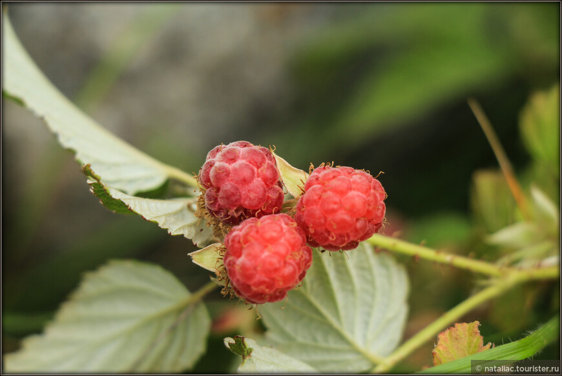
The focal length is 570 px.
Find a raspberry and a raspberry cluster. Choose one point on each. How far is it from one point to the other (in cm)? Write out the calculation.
Raspberry: at (340, 207), depth ≈ 8.2 cm
Raspberry cluster: at (274, 232), depth ≈ 8.1 cm
Offset in the image plane ≈ 1.0 cm
Depth offset = 8.2 − 8.1 = 0.1 cm
Total distance = √(offset in the image plane² + depth offset²) = √(1.0² + 0.1²) = 1.0 cm
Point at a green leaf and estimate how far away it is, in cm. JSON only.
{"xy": [342, 312], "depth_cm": 10.9}
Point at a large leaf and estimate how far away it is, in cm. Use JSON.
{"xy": [120, 327], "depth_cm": 12.4}
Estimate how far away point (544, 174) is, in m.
0.135
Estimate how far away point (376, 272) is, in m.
0.111
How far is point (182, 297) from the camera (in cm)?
11.9
